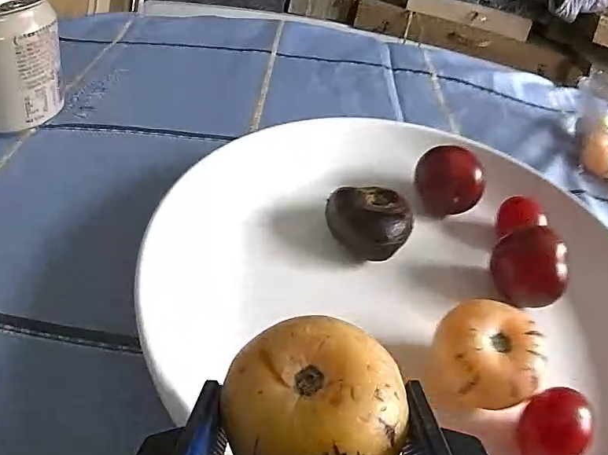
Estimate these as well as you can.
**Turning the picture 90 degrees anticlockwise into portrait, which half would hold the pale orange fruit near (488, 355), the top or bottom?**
Top

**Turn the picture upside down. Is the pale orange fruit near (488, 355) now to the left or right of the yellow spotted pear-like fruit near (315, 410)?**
Left

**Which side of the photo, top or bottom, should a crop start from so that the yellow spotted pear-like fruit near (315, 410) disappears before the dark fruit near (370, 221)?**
Bottom

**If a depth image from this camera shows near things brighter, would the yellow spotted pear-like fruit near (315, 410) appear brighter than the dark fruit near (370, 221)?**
Yes

